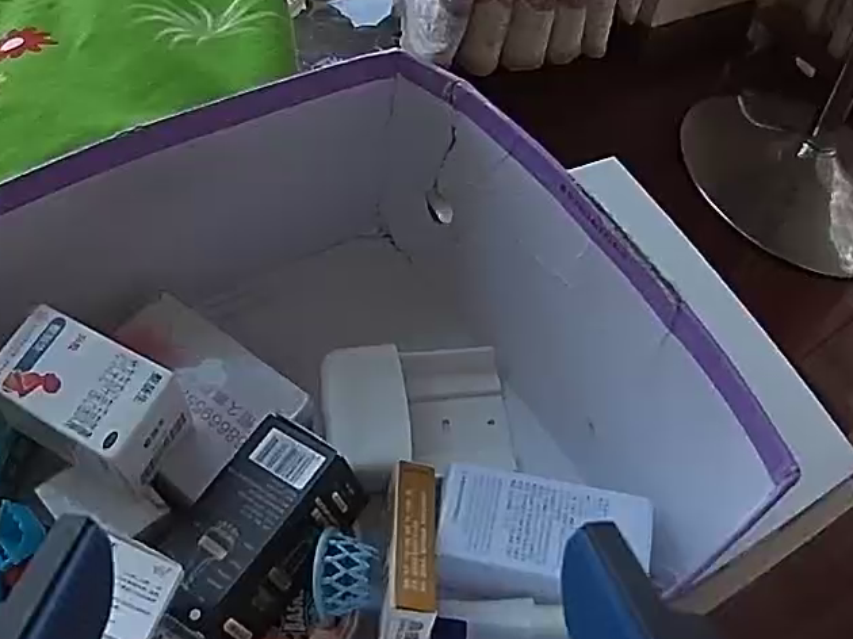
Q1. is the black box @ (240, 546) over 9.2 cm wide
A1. nope

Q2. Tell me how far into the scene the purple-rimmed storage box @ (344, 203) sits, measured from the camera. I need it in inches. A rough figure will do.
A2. 16 in

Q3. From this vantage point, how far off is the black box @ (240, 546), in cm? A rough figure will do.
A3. 28 cm

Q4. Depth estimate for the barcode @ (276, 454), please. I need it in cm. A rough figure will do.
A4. 30 cm

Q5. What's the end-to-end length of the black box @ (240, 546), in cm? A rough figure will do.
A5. 9 cm

